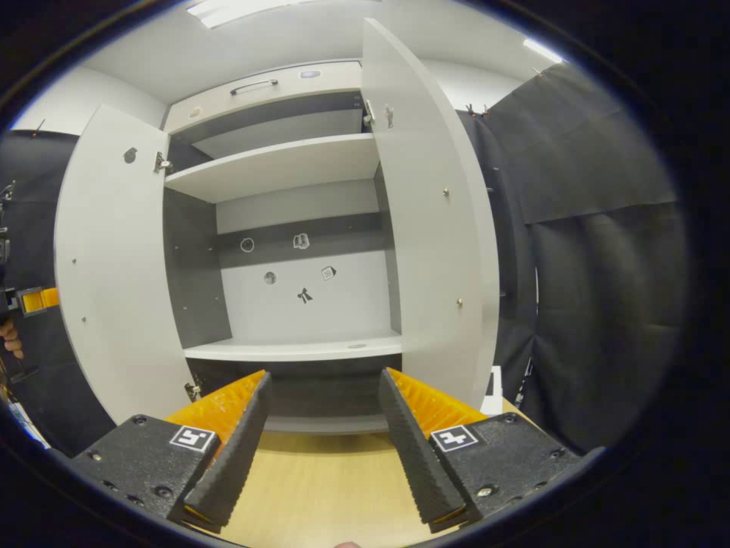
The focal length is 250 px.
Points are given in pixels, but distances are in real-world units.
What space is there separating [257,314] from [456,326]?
2.084ft

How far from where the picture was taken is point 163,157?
0.345 metres

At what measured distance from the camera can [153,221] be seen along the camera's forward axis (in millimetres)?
347

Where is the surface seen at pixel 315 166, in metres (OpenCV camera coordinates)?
(-0.101, -0.276, 0.494)

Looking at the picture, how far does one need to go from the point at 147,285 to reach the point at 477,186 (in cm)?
52.7

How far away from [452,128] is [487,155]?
109.3 centimetres

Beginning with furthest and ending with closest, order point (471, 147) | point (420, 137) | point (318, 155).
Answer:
point (318, 155), point (420, 137), point (471, 147)

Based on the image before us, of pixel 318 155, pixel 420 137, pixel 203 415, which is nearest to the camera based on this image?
pixel 203 415

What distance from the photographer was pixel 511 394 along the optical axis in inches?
40.23

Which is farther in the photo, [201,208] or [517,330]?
[517,330]

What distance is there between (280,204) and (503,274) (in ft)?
3.051

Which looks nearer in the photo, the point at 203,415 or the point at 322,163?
the point at 203,415

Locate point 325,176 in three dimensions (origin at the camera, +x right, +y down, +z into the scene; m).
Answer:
(-0.090, -0.281, 0.568)

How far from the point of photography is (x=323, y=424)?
0.470 metres

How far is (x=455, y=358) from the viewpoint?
196mm

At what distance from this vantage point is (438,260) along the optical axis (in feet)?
0.756

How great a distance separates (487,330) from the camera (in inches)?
6.06

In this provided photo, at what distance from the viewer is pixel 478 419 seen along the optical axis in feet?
0.273

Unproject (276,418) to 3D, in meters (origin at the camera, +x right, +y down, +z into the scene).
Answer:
(-0.203, 0.409, 0.479)

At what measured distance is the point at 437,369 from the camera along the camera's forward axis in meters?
0.243

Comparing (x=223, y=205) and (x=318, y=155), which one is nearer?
(x=318, y=155)

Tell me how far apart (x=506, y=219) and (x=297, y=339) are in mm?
1007

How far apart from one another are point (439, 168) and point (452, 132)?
0.044 metres
